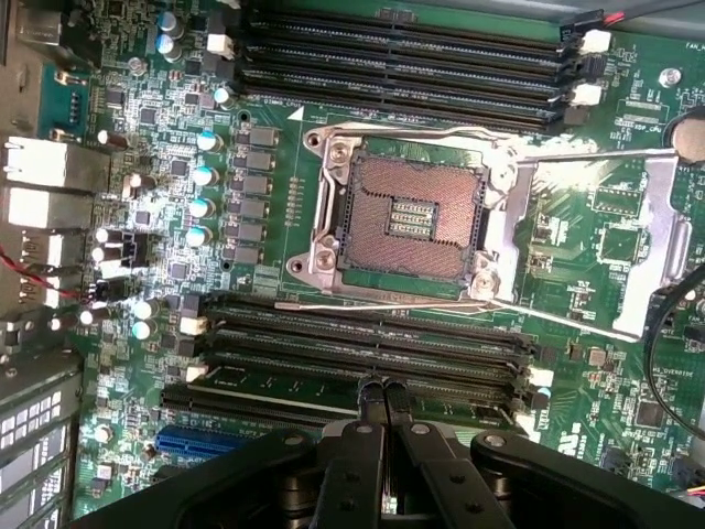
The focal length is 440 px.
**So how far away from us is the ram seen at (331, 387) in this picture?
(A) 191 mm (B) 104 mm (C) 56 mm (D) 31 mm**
A

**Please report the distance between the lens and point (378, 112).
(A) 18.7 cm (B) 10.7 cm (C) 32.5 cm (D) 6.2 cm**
A

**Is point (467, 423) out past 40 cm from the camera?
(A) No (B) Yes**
A

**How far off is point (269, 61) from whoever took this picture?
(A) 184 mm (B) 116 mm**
A

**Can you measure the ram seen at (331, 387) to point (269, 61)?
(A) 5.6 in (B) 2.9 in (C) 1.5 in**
A

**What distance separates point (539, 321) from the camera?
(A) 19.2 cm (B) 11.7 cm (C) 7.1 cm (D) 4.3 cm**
A

